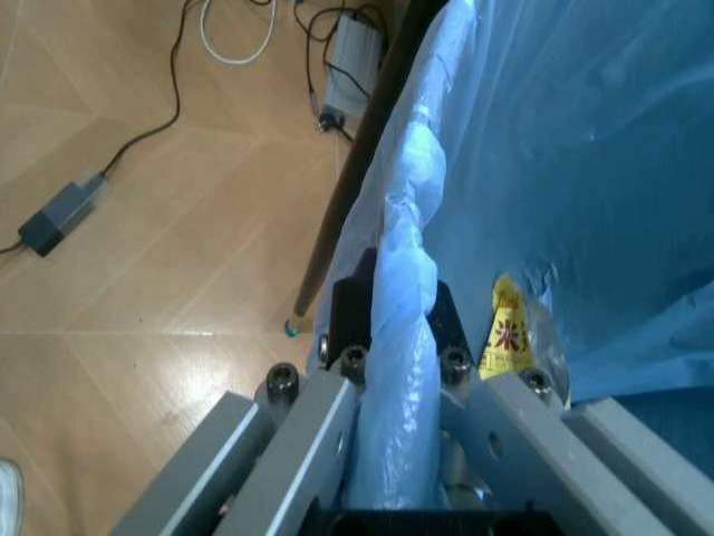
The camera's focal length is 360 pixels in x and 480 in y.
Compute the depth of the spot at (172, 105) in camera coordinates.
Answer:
91.2 cm.
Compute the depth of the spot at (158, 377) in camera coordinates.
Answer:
75.7 cm.
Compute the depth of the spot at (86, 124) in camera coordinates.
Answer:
84.5 cm.
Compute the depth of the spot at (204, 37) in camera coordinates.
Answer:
98.3 cm.
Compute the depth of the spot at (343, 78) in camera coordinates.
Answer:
101.4 cm.
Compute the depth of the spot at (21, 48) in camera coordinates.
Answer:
85.1 cm.
